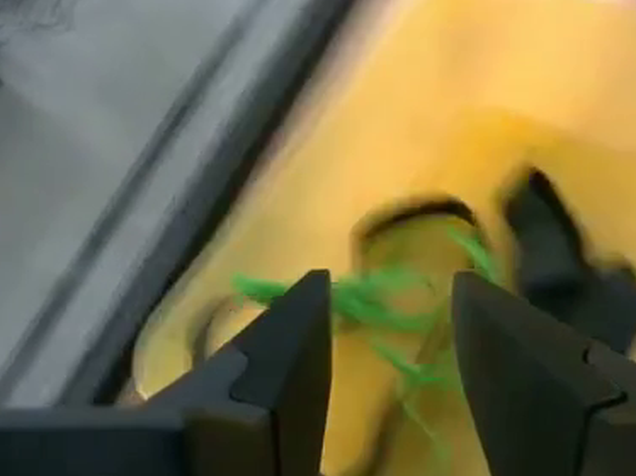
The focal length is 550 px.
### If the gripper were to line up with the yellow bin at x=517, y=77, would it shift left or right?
Right, that's it.

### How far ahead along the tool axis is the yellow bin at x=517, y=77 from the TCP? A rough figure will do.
About 5in along the axis.

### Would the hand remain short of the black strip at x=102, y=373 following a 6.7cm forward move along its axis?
Yes.

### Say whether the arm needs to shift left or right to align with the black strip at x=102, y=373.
Confirmed: left.

